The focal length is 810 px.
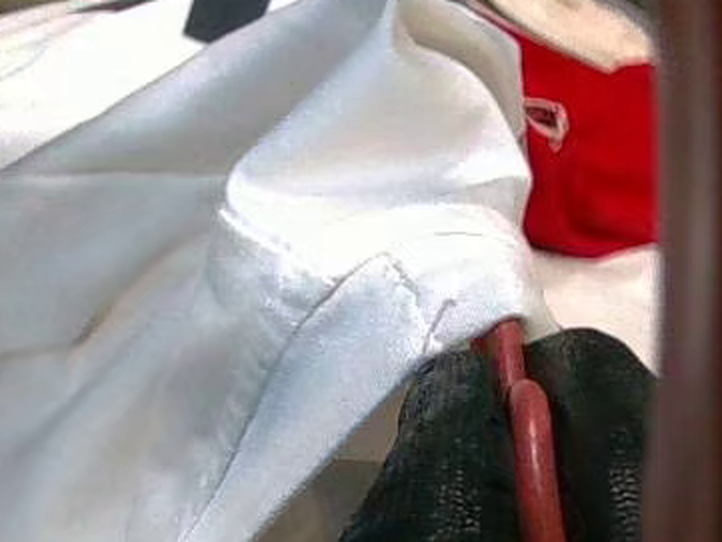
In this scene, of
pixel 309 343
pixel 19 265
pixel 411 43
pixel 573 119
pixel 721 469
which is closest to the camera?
pixel 721 469

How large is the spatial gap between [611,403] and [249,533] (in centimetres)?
5.2

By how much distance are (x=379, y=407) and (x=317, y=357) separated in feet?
0.039

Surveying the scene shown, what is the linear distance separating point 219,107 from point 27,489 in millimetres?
89

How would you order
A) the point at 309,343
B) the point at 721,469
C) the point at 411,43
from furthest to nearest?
the point at 411,43
the point at 309,343
the point at 721,469

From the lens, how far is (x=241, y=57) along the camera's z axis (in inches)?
6.35

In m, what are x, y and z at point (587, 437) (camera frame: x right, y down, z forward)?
(0.019, 0.014, 0.065)

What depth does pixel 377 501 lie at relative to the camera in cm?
6.5

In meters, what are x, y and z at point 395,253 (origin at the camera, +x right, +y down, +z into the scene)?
(0.005, -0.002, 0.107)

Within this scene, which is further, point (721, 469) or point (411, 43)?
point (411, 43)

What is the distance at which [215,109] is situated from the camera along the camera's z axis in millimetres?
164

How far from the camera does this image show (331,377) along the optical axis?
0.100 metres

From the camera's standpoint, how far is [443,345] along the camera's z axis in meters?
0.092

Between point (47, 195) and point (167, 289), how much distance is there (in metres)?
0.035

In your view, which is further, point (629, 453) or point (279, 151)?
point (279, 151)

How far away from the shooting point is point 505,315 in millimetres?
93

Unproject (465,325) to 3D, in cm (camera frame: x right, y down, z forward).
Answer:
(1.2, 0.6, 9.2)

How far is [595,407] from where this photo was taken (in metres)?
0.067

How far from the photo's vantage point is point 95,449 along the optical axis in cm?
16.6

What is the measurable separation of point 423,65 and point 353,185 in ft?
0.100

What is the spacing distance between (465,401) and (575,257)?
0.388 metres

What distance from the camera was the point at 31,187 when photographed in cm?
18.3

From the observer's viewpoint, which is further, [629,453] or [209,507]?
[209,507]
